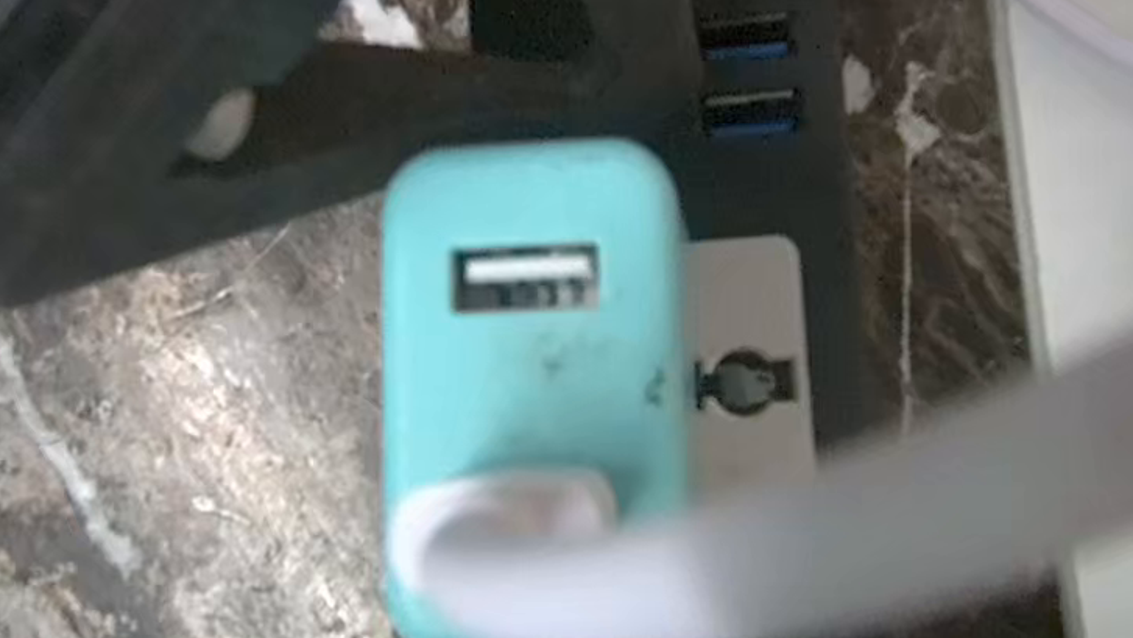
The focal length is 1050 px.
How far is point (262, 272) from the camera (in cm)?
17.1
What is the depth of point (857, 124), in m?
0.163
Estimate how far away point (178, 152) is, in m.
0.075
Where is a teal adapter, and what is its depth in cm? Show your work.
Location: (535, 237)
Opposite edges: (382, 338), (684, 327)
Size in pixels = √((684 − 382)² + (338 − 327)²) = 302 px
Physical size ≈ 2.6 cm
Depth = focal length × physical size ÷ size in pixels = 1050 × 2.6 ÷ 302 = 9.0 cm
